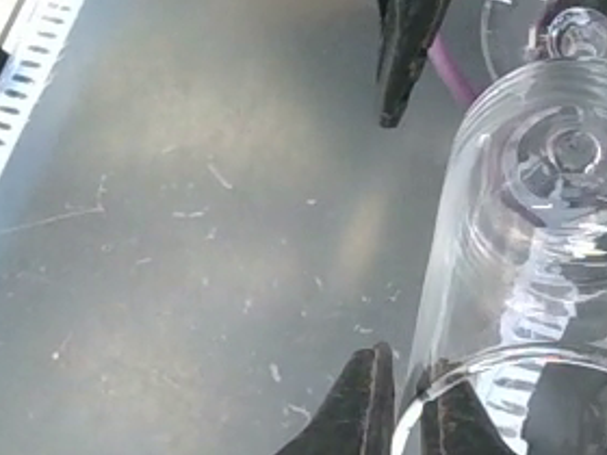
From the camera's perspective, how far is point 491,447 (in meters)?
0.10

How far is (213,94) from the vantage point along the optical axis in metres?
0.56

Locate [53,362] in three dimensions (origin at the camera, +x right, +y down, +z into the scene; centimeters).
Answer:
(-13.8, 7.6, 54.3)

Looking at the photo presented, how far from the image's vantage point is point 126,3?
0.62 metres

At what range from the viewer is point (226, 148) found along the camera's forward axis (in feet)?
1.78

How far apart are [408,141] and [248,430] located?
0.558 ft

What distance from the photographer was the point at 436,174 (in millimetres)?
480

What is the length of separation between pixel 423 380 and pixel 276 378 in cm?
35.6

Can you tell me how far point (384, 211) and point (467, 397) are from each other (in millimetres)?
370

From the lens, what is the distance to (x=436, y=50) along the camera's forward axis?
506 mm

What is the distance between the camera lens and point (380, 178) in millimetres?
494

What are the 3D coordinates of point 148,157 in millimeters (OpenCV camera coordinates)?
(-88, -41, 566)

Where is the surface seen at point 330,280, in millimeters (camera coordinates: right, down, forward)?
(15, 28, 486)

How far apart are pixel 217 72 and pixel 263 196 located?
0.299 ft

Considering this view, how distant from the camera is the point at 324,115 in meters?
0.52

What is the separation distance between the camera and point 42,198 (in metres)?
0.59

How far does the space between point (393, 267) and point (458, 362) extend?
1.104 feet
